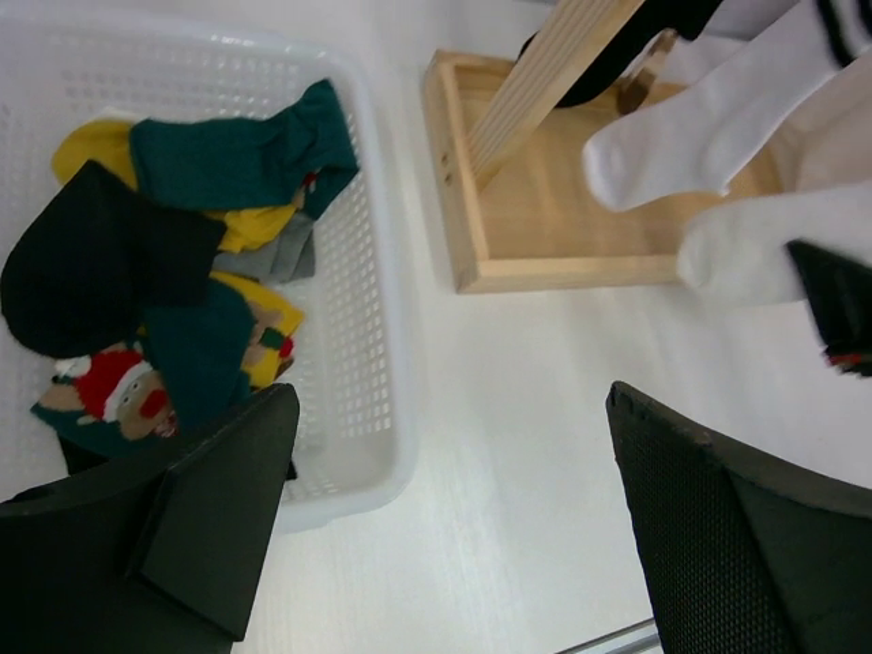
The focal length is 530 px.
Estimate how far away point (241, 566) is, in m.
0.113
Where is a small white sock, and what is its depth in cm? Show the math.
Pixel: (686, 143)
Edges: (601, 202), (830, 54)
Span in pixels = sqrt((830 - 601)^2 + (202 - 54)^2) = 273 px
Real span: about 20.3 cm
Distance from the camera = focal length * real span / span in pixels = 530 * 20.3 / 273 = 39.4 cm
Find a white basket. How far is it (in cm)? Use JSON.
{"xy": [71, 61], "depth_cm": 36.7}
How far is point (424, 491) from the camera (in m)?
0.448
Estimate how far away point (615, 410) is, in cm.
14.5
